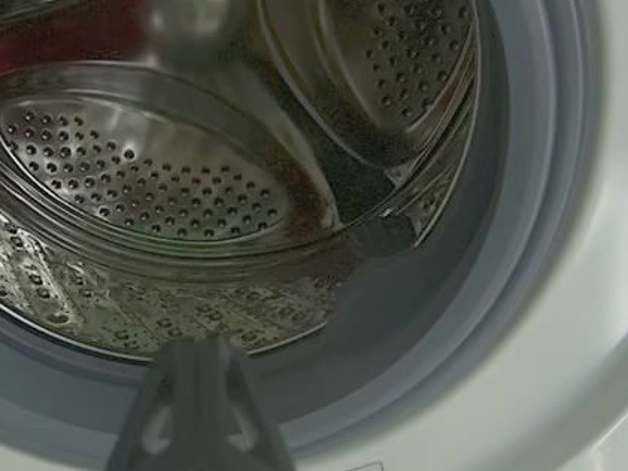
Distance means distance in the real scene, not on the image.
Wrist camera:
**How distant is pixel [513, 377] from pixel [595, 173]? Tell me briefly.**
Just about 10.5 centimetres.

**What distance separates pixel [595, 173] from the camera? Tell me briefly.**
About 32.5 centimetres from the camera.

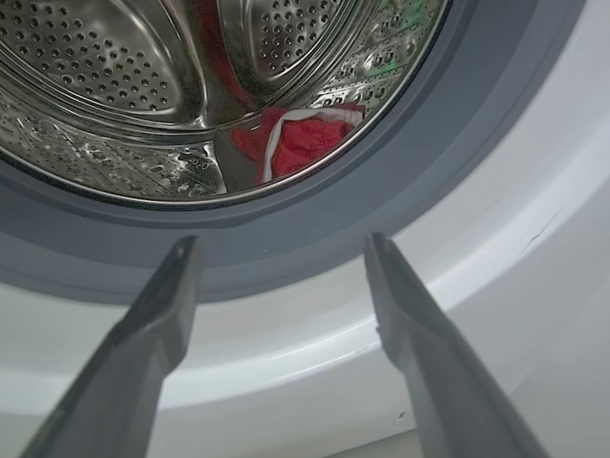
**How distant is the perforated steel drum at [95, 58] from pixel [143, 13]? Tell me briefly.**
Just about 8.6 centimetres.

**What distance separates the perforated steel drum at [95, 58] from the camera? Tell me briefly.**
About 49.9 centimetres from the camera.

